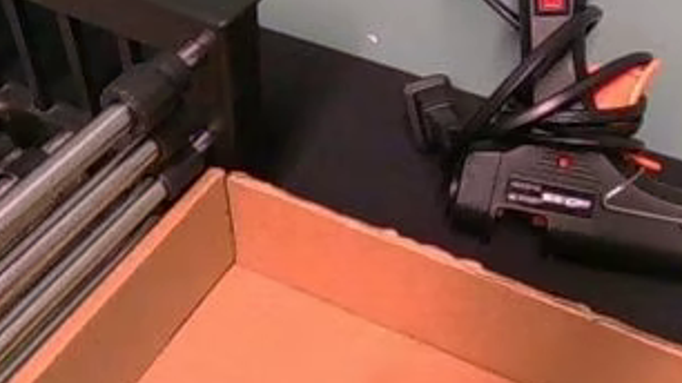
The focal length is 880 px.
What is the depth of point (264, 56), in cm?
36.9
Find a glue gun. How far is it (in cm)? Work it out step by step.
Pixel: (634, 221)
Endpoints: (454, 219), (651, 81)
Apparent span = √((651 - 454)² + (219 - 81)²) = 241 px
Real span ≈ 7.8 cm
Depth = focal length × real span / apparent span = 880 × 7.8 / 241 = 28.5 cm
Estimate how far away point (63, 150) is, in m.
0.21
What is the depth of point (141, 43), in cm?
25.9
